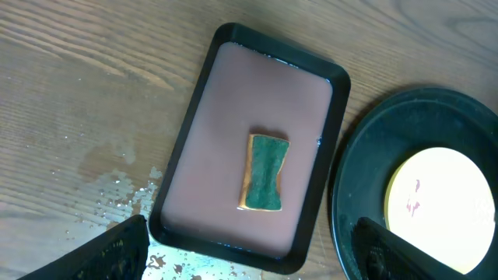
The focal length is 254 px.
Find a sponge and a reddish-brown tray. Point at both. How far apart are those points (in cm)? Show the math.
Sponge: at (264, 172), depth ~ 32.1 cm
Reddish-brown tray: at (226, 101), depth ~ 33.1 cm
Difference in the image plane ~ 10.5 cm
Depth difference = 33.1 - 32.1 = 1.0 cm
Total distance = sqrt(difference in the image plane**2 + depth difference**2) = sqrt(10.5**2 + 1.0**2) = 10.5 cm
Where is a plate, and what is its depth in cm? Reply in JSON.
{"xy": [444, 203], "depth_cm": 37.7}
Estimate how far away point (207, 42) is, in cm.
33.7
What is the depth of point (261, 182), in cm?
31.8
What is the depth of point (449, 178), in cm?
38.0
